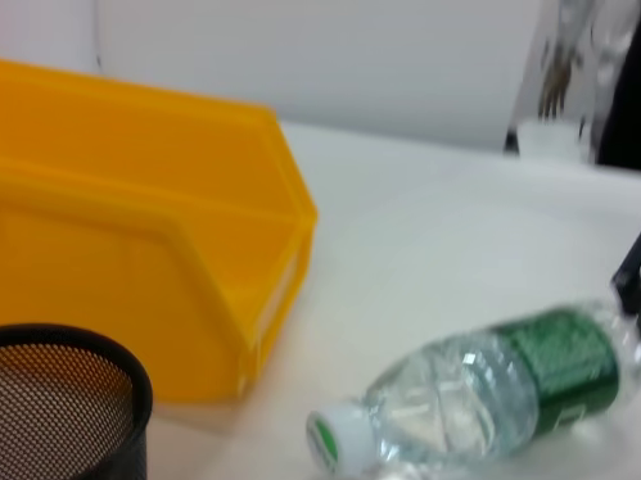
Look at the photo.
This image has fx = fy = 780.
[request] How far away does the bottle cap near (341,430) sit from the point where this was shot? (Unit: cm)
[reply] 32.7 centimetres
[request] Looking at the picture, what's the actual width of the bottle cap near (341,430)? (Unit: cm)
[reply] 2.9 centimetres
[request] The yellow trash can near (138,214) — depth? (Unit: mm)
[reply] 321 millimetres
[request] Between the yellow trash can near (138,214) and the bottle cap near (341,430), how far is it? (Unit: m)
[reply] 0.123 metres
